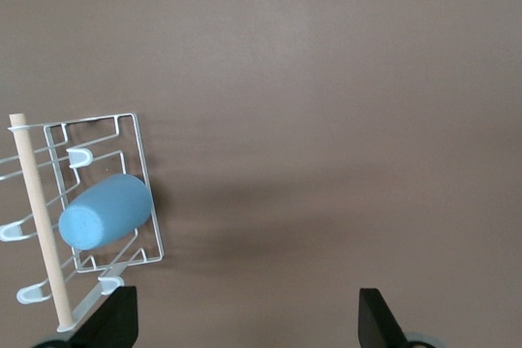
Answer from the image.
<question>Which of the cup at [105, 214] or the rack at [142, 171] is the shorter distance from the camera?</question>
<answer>the cup</answer>
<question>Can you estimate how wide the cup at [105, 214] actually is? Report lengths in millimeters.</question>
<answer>69 millimeters</answer>
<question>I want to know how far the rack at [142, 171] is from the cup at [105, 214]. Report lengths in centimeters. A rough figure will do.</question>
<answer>14 centimeters</answer>
